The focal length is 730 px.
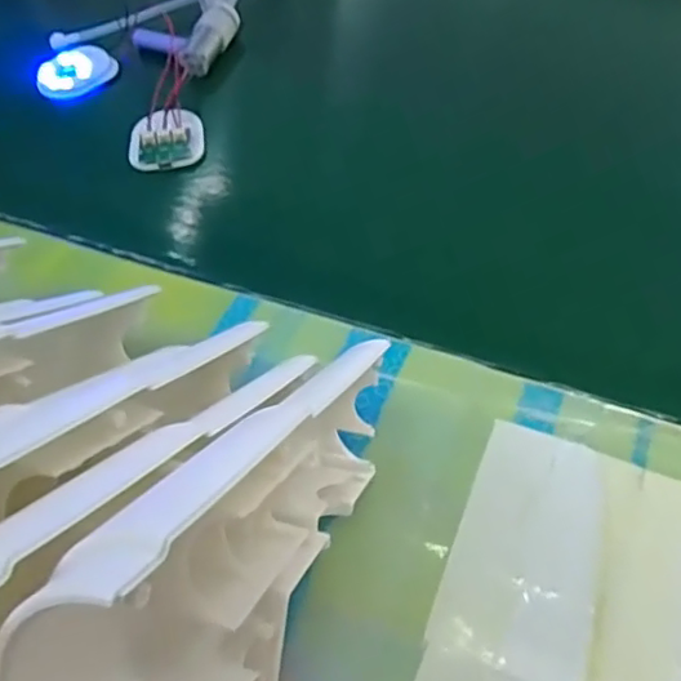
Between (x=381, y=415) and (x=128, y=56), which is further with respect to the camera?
(x=128, y=56)

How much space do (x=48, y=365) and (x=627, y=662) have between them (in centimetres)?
26.3

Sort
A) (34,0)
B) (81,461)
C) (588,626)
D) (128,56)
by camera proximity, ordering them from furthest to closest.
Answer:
(34,0), (128,56), (588,626), (81,461)

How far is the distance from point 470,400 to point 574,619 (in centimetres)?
10.6

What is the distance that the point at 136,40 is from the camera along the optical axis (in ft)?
1.85

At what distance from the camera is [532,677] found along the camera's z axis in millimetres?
284

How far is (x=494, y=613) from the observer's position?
0.29 meters

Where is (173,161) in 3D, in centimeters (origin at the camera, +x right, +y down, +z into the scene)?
(-11.1, -11.9, 48.8)

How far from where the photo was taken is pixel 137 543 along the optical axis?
0.15 meters

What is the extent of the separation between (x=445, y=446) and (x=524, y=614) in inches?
3.07

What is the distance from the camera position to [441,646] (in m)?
0.29

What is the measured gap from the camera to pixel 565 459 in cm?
32.8

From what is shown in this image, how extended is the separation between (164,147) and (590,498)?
34.7 centimetres

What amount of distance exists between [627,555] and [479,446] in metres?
0.08

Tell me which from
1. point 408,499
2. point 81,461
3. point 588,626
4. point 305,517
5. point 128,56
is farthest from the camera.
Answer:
point 128,56

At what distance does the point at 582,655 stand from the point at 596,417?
0.11 m

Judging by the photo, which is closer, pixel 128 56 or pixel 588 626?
pixel 588 626

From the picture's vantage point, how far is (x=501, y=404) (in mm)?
350

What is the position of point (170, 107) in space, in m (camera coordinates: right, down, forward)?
(-0.118, -0.162, 0.511)

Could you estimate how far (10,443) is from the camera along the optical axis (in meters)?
0.20

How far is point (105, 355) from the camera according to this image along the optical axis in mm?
341

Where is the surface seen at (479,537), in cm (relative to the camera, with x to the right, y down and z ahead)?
(5.9, 8.3, 31.0)

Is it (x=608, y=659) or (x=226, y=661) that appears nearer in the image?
(x=226, y=661)
